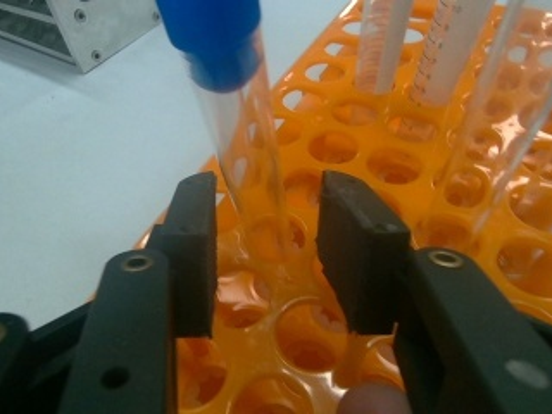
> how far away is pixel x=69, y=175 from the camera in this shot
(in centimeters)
20.8 centimeters
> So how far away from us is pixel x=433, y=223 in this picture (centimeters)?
12.0 centimeters
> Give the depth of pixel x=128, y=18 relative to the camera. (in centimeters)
29.1 centimeters
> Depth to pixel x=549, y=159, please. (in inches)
5.2 inches
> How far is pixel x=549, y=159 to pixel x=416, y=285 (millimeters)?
95 millimeters
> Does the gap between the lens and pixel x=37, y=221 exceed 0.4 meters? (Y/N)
N
